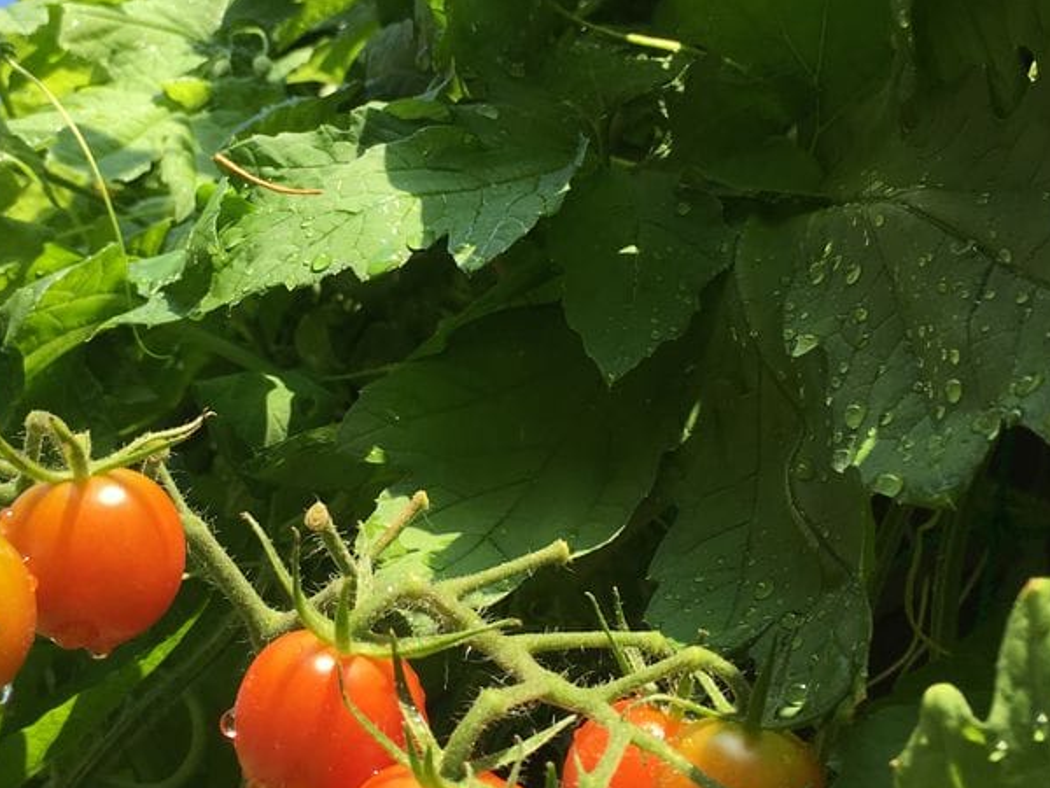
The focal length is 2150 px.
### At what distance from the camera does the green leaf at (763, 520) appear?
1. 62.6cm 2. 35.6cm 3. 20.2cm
2

